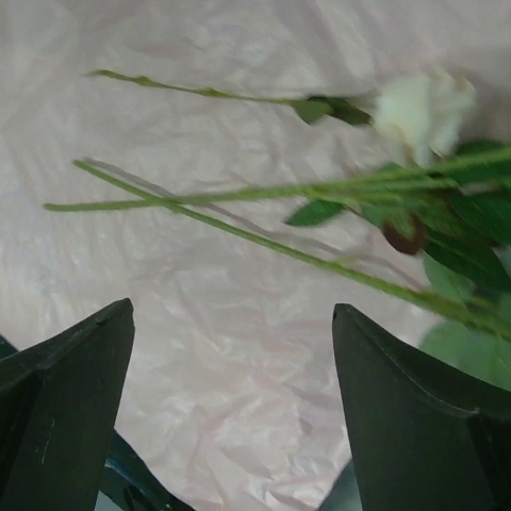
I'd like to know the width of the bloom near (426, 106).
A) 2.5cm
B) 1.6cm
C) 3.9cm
C)
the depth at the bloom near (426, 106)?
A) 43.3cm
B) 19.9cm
B)
